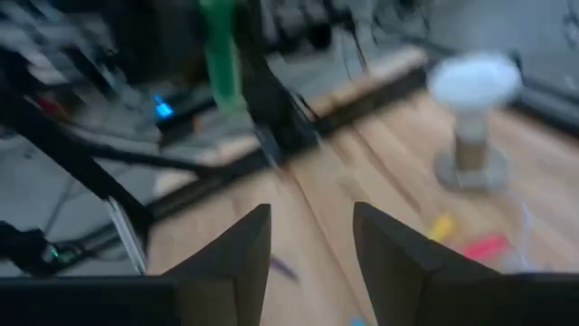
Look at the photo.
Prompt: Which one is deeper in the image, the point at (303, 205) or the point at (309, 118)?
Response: the point at (309, 118)

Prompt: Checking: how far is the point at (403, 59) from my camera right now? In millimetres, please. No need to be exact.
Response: 726 mm

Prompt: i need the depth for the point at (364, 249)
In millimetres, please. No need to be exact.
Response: 95 mm

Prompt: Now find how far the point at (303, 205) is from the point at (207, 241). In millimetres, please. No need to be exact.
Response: 193 mm

